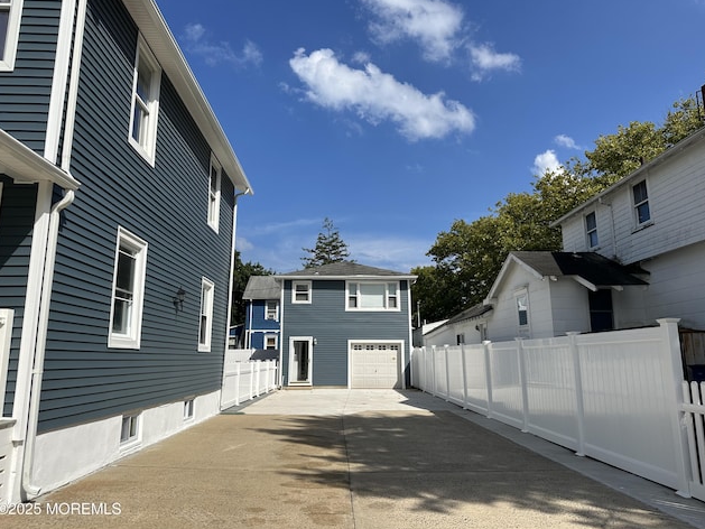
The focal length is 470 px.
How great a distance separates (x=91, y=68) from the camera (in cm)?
557

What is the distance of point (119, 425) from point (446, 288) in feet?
100

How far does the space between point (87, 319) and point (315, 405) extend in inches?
349

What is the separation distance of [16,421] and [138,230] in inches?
129

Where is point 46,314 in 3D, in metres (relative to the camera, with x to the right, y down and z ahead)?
(-3.05, 0.50, 4.65)

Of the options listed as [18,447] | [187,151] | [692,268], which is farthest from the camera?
[692,268]

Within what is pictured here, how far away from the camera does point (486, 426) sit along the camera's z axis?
9.08m

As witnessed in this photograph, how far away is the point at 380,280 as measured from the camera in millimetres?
21261

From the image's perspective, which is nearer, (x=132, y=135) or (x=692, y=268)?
(x=132, y=135)

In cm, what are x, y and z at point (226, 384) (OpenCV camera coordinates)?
(-322, 309, 1195)

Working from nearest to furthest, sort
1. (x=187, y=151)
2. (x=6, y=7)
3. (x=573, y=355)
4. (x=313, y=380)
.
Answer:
(x=6, y=7)
(x=573, y=355)
(x=187, y=151)
(x=313, y=380)

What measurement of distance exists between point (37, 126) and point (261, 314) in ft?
89.7

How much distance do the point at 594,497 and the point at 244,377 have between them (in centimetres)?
1107

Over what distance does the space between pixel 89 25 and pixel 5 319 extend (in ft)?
11.6

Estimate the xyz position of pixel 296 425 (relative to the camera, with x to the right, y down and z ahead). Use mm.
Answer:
(-1118, 3215, 9301)

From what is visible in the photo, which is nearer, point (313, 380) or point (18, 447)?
point (18, 447)

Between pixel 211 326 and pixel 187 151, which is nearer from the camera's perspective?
pixel 187 151

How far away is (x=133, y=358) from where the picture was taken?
670 centimetres

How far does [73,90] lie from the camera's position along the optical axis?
5133mm

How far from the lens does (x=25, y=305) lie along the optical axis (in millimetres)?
4504

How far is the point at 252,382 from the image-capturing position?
590 inches

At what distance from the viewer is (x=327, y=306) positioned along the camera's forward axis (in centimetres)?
2121

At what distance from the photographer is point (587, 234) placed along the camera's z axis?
1531 centimetres
